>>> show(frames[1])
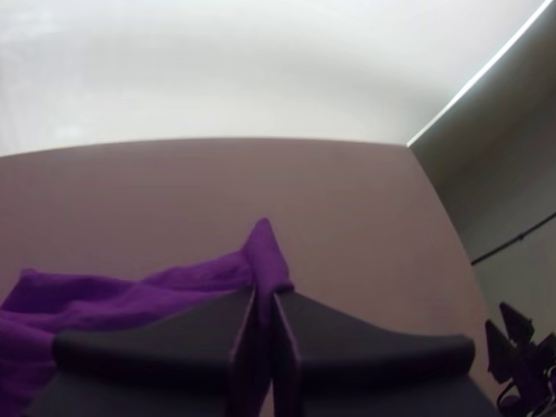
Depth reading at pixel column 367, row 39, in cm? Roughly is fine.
53
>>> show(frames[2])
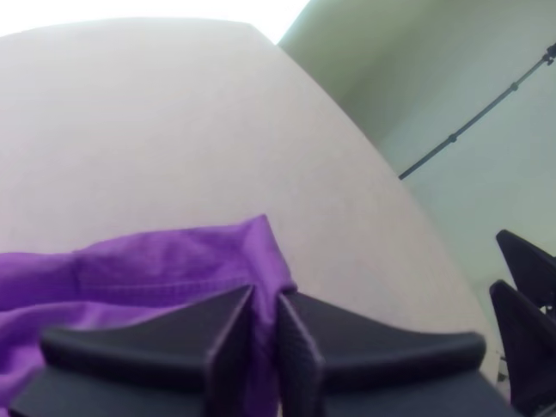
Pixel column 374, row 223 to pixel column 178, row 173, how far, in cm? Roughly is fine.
22
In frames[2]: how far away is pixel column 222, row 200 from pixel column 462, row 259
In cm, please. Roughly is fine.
161
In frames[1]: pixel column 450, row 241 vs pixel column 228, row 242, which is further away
pixel column 450, row 241
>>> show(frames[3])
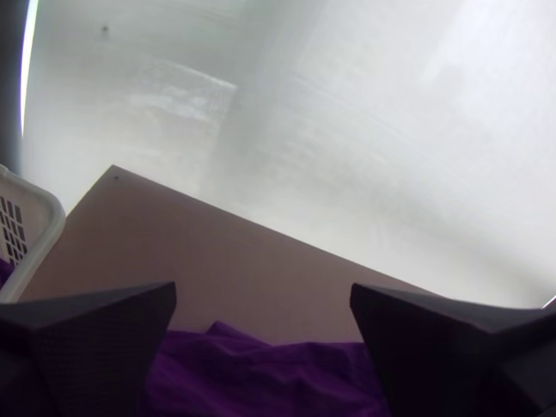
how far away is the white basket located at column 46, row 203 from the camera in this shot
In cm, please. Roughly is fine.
31
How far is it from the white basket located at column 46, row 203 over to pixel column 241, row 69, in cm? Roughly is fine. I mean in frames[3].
36
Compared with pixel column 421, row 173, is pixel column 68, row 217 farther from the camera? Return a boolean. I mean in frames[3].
false
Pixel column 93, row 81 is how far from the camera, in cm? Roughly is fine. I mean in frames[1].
38
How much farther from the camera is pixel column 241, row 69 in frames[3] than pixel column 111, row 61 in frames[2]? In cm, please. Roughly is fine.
21
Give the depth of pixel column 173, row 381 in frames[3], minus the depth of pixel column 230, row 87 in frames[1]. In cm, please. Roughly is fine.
-28
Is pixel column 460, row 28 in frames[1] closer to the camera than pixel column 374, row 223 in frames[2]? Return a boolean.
false
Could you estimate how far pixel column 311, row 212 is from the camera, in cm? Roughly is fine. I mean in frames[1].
47
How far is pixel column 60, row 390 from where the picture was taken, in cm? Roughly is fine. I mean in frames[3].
4
